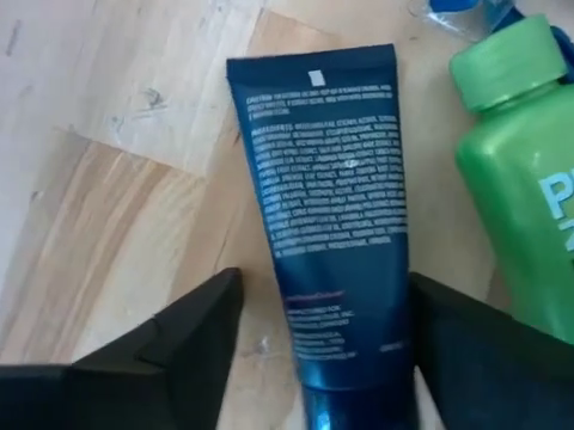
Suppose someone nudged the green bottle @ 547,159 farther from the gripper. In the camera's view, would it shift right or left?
right
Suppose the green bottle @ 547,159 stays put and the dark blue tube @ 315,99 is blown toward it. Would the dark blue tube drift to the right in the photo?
yes
